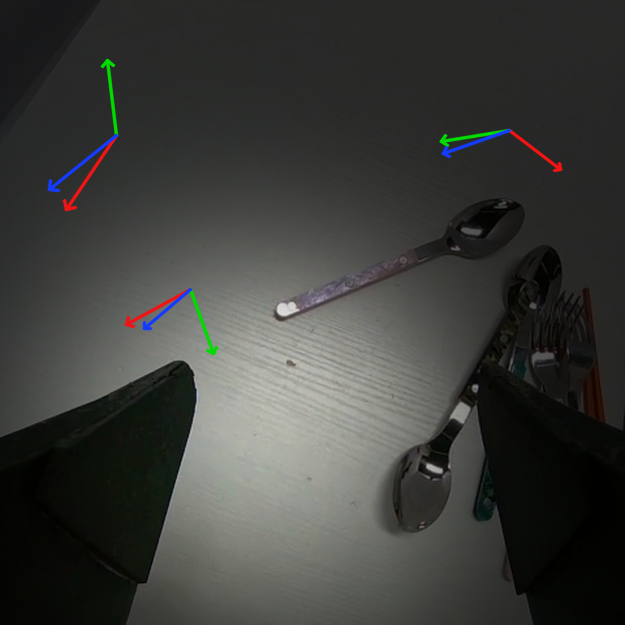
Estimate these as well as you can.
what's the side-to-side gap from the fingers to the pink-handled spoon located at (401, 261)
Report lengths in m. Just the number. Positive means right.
0.042
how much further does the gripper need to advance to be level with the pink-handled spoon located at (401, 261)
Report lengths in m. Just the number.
0.200
